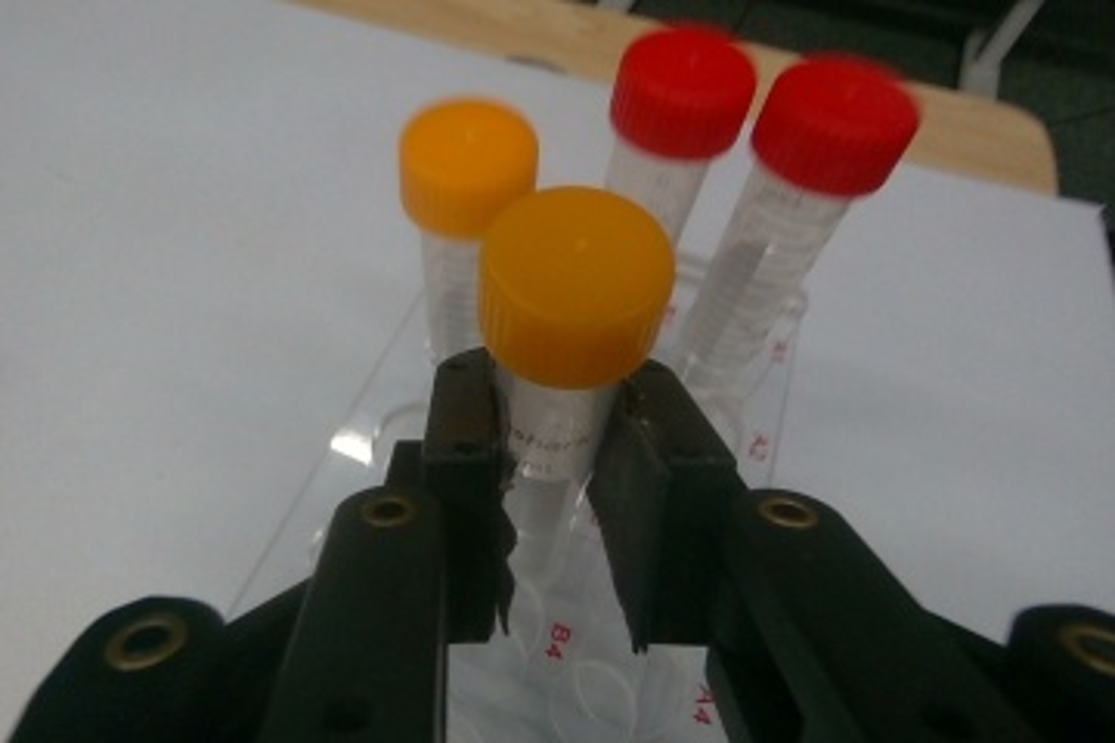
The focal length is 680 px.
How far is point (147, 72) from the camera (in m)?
0.304
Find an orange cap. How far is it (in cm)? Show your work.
Location: (577, 264)
Endpoints: (577, 187), (577, 388)
Apparent span = 388 - 187 = 201 px
Real span: about 1.8 cm
Distance = focal length * real span / apparent span = 680 * 1.8 / 201 = 6.1 cm
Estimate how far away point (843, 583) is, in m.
0.060
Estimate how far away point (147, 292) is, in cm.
23.5
